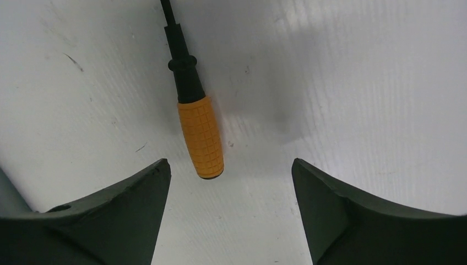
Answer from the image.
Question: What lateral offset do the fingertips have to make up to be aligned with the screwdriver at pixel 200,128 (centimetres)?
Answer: Left 1.9 cm.

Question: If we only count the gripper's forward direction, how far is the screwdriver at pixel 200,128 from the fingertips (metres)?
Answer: 0.011 m.

